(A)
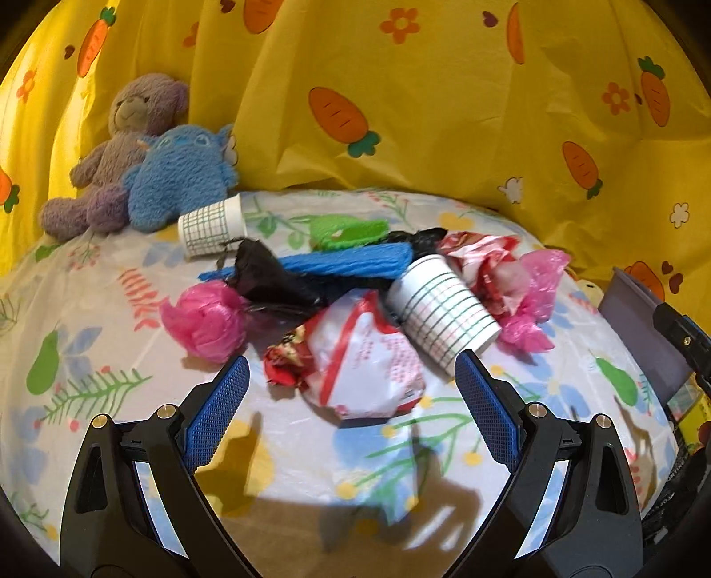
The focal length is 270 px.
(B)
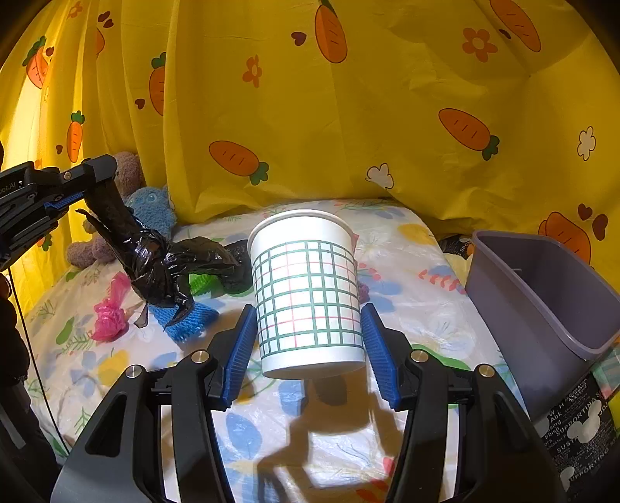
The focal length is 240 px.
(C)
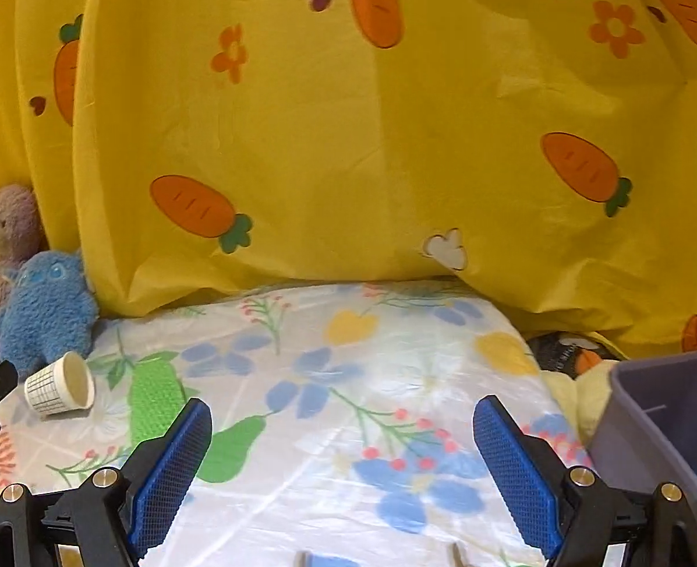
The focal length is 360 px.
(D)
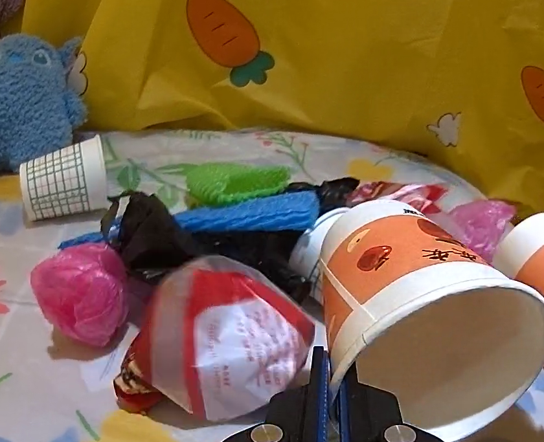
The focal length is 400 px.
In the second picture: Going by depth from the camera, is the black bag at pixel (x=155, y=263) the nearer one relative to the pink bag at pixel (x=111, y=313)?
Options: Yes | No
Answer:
Yes
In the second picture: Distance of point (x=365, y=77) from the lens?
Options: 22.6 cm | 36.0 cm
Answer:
36.0 cm
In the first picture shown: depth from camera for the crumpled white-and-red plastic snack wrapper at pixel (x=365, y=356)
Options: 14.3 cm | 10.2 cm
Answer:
14.3 cm
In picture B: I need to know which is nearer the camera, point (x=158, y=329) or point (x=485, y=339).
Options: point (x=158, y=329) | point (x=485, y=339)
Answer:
point (x=485, y=339)
